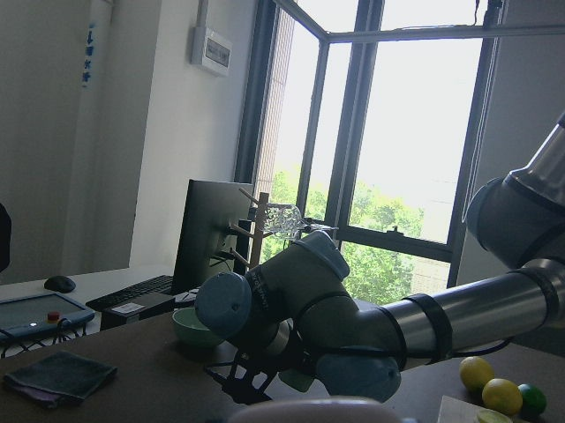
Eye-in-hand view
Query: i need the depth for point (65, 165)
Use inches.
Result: I'd estimate 98.6 inches.
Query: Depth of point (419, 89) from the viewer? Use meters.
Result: Roughly 2.724 meters from the viewpoint.
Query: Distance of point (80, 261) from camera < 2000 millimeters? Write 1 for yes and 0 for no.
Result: 0
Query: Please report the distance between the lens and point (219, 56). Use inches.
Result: It's roughly 110.2 inches from the lens.
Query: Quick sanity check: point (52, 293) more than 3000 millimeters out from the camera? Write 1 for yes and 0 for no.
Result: 0
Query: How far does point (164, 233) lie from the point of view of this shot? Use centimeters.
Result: 274.6 centimeters, roughly.
